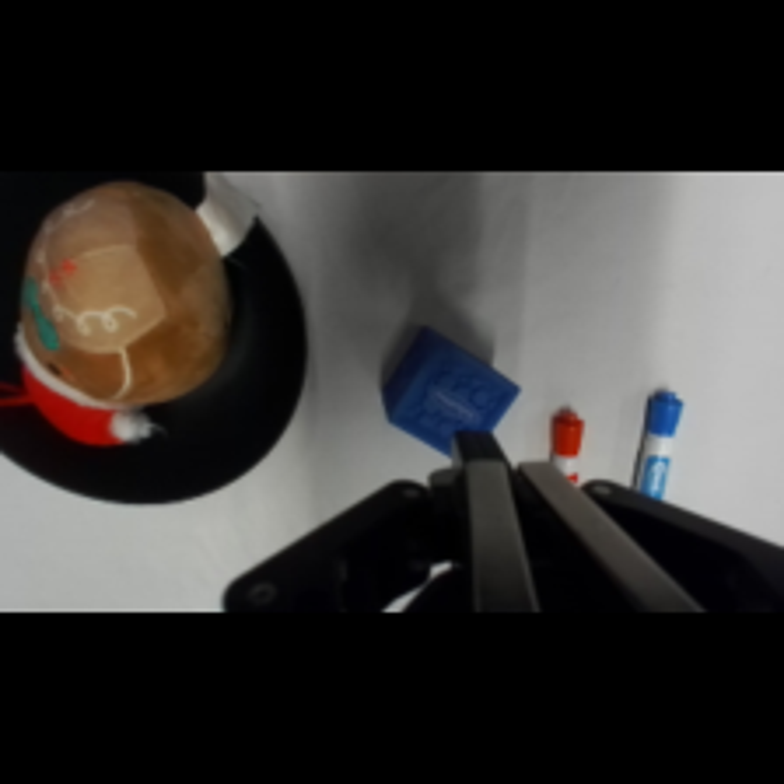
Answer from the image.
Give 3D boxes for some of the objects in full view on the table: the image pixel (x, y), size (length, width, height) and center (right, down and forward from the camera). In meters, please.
- blue box: [439, 390]; [0.062, 0.055, 0.052]; [0.031, -0.001, 0.263] m

